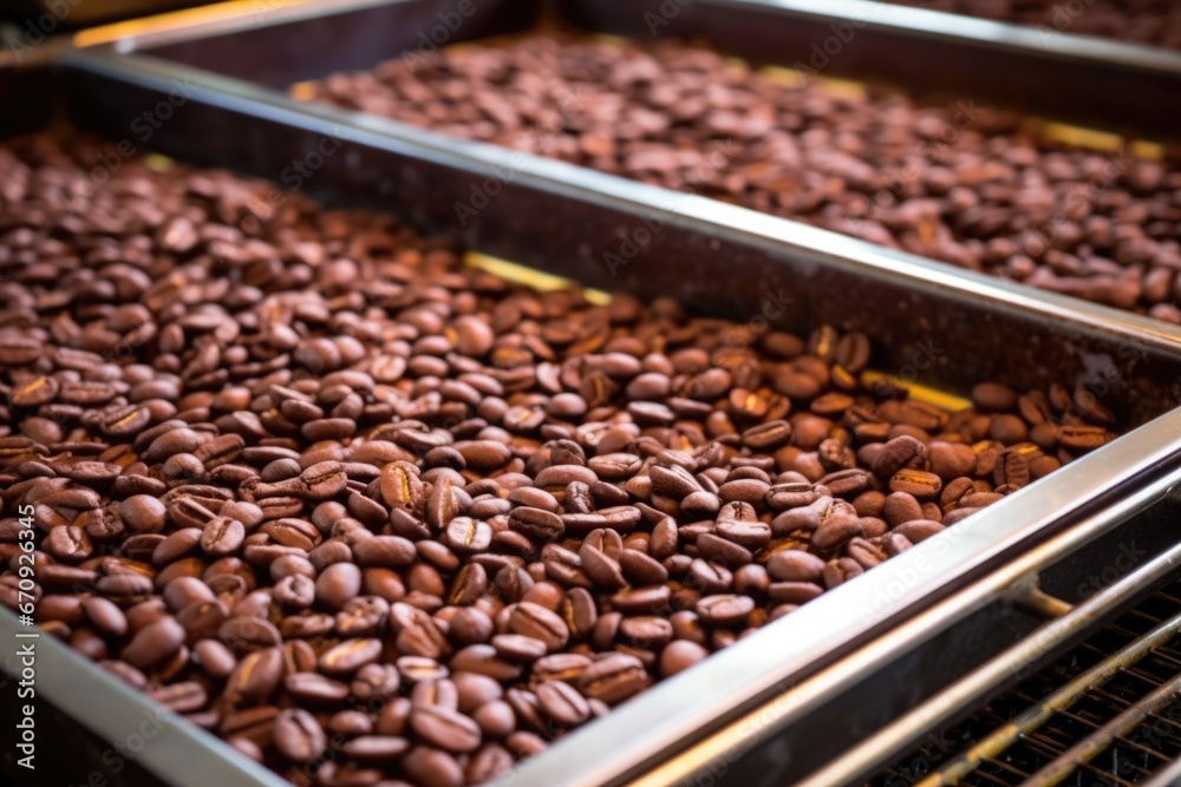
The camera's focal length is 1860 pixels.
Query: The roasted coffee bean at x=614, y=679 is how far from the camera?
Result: 308 mm
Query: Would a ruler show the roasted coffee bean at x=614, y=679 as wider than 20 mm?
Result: no
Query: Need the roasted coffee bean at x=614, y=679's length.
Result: 12 mm
